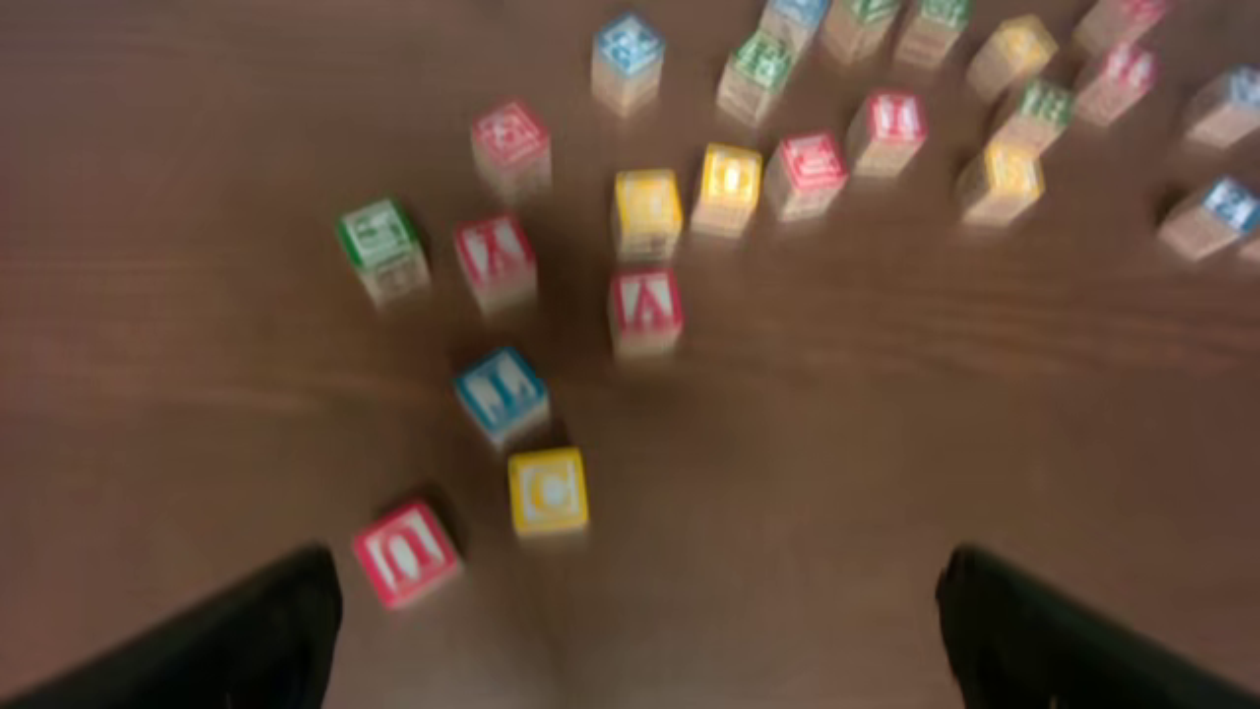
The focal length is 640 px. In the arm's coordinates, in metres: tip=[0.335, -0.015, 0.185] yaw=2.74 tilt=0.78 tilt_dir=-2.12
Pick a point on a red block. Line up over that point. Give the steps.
Red block: at (408, 548)
Spot straight below the gripper: (562, 569)
Gap right in the picture ~ -0.062 m
Gap up in the picture ~ 0.007 m
Picture right, in the arm's axes = (cos(yaw), sin(yaw)) = (cos(2.74), sin(2.74)) = (-0.920, 0.391)
Picture up, in the arm's axes = (-sin(yaw), cos(yaw)) = (-0.391, -0.920)
Move = gap right * picture right + gap up * picture up = -0.062 * (-0.920, 0.391) + 0.007 * (-0.391, -0.920) = (0.054, -0.031) m
Target = tip + move = (0.335, -0.015) + (0.054, -0.031) = (0.389, -0.046) m
Length of the move = sqrt(0.054**2 + (-0.031)**2) = 0.062 m
Lined up already (within 0.02 m)? 0.062 >= 0.02, so no
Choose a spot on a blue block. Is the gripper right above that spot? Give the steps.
Blue block: at (503, 390)
Spot straight below the gripper: (562, 569)
Gap right in the picture ~ -0.030 m
Gap up in the picture ~ 0.072 m
Picture right, in the arm's axes = (cos(yaw), sin(yaw)) = (cos(2.74), sin(2.74)) = (-0.920, 0.391)
Picture up, in the arm's axes = (-sin(yaw), cos(yaw)) = (-0.391, -0.920)
Move = gap right * picture right + gap up * picture up = -0.030 * (-0.920, 0.391) + 0.072 * (-0.391, -0.920) = (-0.001, -0.078) m
Target = tip + move = (0.335, -0.015) + (-0.001, -0.078) = (0.334, -0.093) m
Length of the move = sqrt((-0.001)**2 + (-0.078)**2) = 0.078 m
Lined up (within 0.02 m)? 0.078 >= 0.02, so no
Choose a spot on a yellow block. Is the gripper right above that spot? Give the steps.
Yellow block: at (548, 489)
Spot straight below the gripper: (562, 569)
Gap right in the picture ~ -0.009 m
Gap up in the picture ~ 0.031 m
Picture right, in the arm's axes = (cos(yaw), sin(yaw)) = (cos(2.74), sin(2.74)) = (-0.920, 0.391)
Picture up, in the arm's axes = (-sin(yaw), cos(yaw)) = (-0.391, -0.920)
Move = gap right * picture right + gap up * picture up = -0.009 * (-0.920, 0.391) + 0.031 * (-0.391, -0.920) = (-0.004, -0.032) m
Target = tip + move = (0.335, -0.015) + (-0.004, -0.032) = (0.331, -0.047) m
Length of the move = sqrt((-0.004)**2 + (-0.032)**2) = 0.032 m
Lined up (within 0.02 m)? 0.032 >= 0.02, so no
